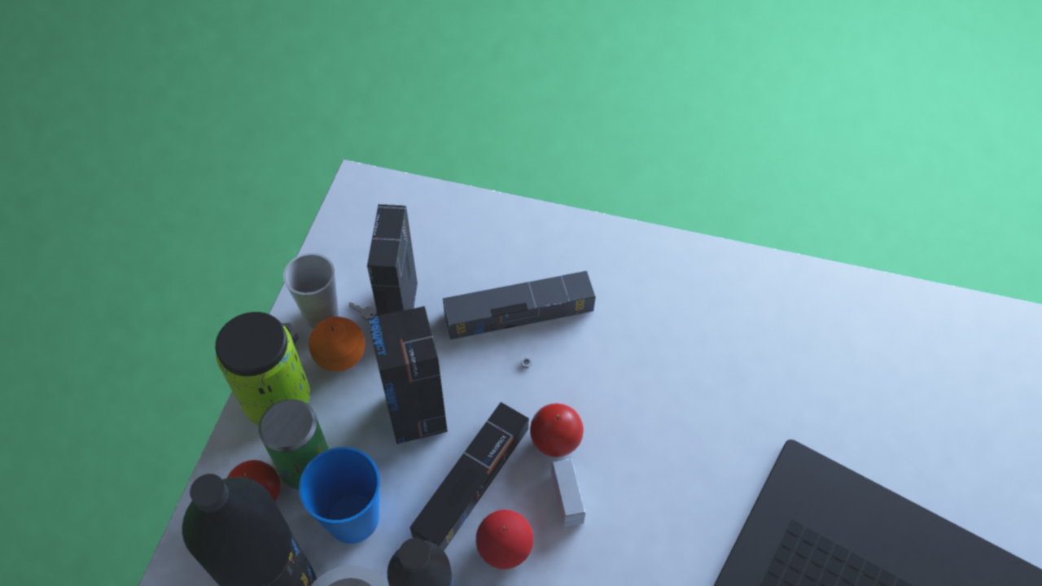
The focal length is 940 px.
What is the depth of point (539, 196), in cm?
244.3
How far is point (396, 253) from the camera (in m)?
1.135
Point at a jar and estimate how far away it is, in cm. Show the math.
Position in the image: (260, 363)
Edge pixels: (238, 315), (276, 401)
Size in pixels = √((276 - 238)² + (401 - 315)²) = 94 px
Actual size ≈ 11.3 cm
Depth = focal length · actual size / size in pixels = 940 · 11.3 / 94 = 113.0 cm
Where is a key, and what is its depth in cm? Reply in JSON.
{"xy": [365, 311], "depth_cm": 129.3}
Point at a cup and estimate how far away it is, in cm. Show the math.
Position in the image: (343, 493)
Edge pixels: (339, 447), (339, 540)
Size in pixels = 540 - 447 = 93 px
Actual size ≈ 10.5 cm
Depth = focal length · actual size / size in pixels = 940 · 10.5 / 93 = 106.1 cm
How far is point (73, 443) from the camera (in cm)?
204.7
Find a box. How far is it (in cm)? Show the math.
Position in the image: (409, 373)
Edge pixels: (382, 381), (439, 367)
Size in pixels = √((439 - 382)² + (381 - 367)²) = 59 px
Actual size ≈ 6.5 cm
Depth = focal length · actual size / size in pixels = 940 · 6.5 / 59 = 103.6 cm
